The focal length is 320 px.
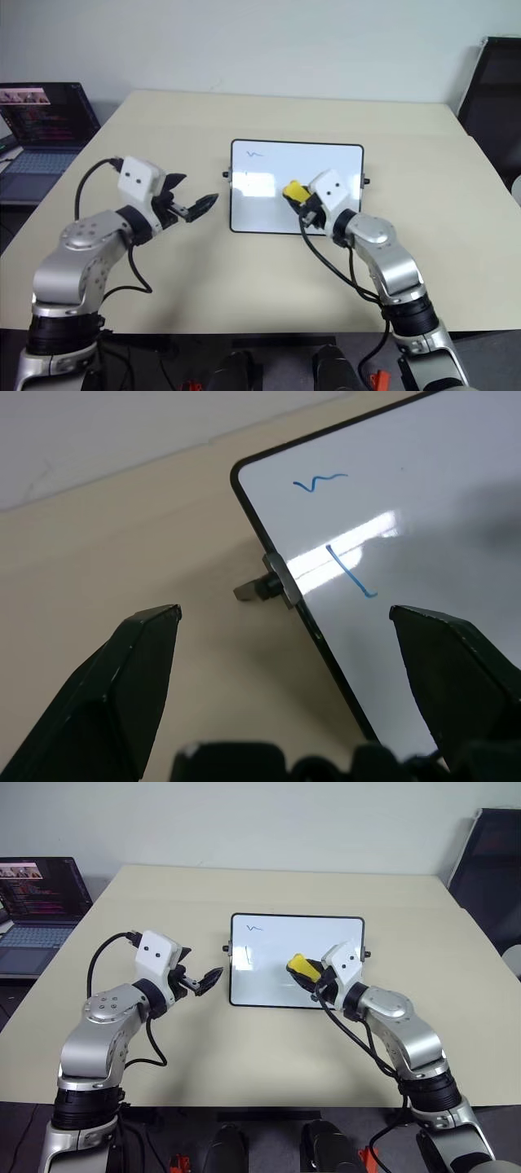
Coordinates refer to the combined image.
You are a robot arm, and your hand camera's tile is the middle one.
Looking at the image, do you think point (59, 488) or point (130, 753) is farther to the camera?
point (59, 488)

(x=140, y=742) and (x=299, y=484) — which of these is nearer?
(x=140, y=742)

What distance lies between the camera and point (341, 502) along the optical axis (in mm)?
197

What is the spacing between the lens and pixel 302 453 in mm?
203

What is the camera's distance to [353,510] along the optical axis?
197 millimetres

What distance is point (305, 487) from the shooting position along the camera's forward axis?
19.6 centimetres

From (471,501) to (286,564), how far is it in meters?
0.135

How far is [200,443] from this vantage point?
0.412 meters

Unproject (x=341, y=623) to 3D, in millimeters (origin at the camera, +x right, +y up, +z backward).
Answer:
(45, -20, -178)

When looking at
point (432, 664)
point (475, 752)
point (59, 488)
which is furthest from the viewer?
point (59, 488)

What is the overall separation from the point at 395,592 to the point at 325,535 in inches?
2.07

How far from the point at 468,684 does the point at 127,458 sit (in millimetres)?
435

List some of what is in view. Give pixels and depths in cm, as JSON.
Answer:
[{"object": "side knob", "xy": [259, 590], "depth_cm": 17.8}, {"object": "wavy squiggle", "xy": [316, 479], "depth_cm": 19.9}, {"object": "short stroke", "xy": [348, 572], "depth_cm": 18.6}]

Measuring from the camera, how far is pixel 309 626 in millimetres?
175

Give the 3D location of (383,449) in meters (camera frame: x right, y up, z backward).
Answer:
(0.082, 0.092, -0.211)

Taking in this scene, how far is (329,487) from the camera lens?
19.8 centimetres

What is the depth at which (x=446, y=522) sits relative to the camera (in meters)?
0.204

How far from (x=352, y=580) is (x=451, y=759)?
4.75 inches
